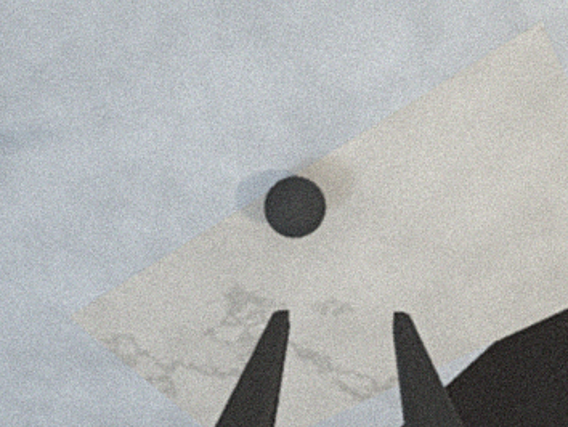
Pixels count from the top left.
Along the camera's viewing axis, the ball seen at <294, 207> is 30 centimeters out.
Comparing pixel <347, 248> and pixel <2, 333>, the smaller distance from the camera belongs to pixel <347, 248>.
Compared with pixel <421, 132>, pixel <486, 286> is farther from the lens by 6 centimeters.
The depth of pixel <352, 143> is 31 centimeters.
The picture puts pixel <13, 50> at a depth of 31 centimeters.
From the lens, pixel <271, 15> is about 28 centimeters away.
